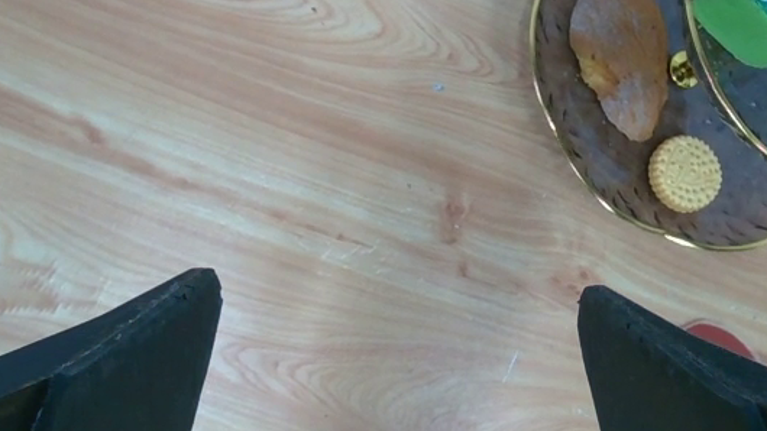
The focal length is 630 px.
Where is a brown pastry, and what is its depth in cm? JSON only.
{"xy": [617, 31], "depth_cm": 37.9}
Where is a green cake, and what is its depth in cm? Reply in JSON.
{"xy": [761, 12], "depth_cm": 25.7}
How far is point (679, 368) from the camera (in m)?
0.09
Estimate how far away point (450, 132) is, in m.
0.38
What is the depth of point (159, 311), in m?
0.11
